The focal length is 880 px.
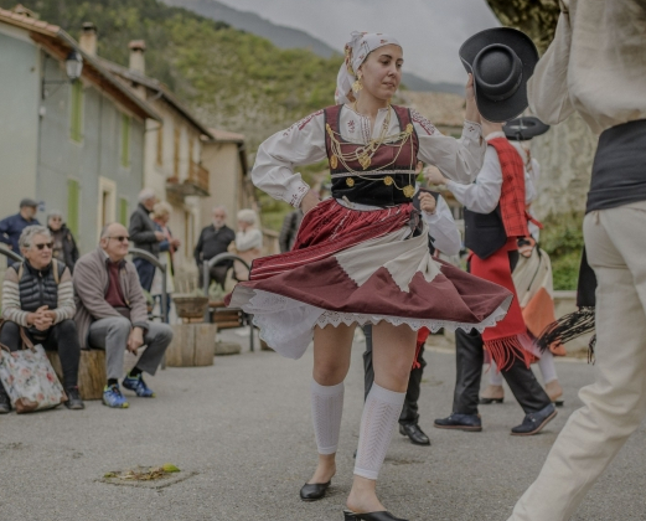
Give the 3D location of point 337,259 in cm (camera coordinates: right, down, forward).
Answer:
(6, 0, 354)

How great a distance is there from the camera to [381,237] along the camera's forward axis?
3.61 metres

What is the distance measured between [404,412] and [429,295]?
206cm

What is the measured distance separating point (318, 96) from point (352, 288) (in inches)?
2879

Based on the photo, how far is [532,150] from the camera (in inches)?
584

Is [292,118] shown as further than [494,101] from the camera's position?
Yes

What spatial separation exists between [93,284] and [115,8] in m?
62.0

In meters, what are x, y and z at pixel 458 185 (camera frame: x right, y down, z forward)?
(0.84, -0.47, 5.50)

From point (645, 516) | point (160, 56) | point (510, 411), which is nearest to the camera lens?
point (645, 516)

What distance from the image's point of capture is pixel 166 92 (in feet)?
114

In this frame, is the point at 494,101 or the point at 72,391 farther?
the point at 72,391

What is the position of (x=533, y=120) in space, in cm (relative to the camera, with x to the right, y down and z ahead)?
(156, -103, 656)

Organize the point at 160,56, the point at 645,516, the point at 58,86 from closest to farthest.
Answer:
the point at 645,516 < the point at 58,86 < the point at 160,56

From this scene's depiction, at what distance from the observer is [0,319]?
7.82 m

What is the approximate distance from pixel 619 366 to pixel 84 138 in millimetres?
25365

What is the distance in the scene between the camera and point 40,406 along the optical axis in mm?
6452

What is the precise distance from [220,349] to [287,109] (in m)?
69.3

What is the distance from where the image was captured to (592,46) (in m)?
2.67

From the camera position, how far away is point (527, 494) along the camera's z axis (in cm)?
280

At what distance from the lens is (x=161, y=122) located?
3335 cm

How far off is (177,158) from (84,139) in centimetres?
1264

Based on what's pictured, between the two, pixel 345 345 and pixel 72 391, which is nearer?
pixel 345 345

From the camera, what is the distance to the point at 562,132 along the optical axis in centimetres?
1431
